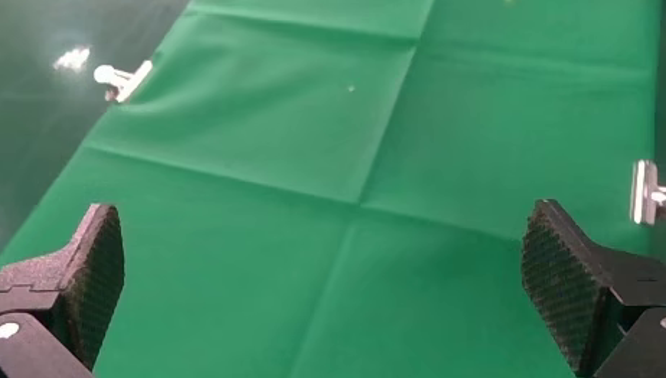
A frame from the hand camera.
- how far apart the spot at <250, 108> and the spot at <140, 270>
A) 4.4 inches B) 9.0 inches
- B
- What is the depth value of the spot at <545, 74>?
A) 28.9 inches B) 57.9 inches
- A
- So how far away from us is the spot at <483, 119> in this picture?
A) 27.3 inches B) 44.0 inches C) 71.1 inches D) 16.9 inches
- A
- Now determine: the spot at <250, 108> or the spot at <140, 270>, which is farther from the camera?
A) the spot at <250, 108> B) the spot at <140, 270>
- A
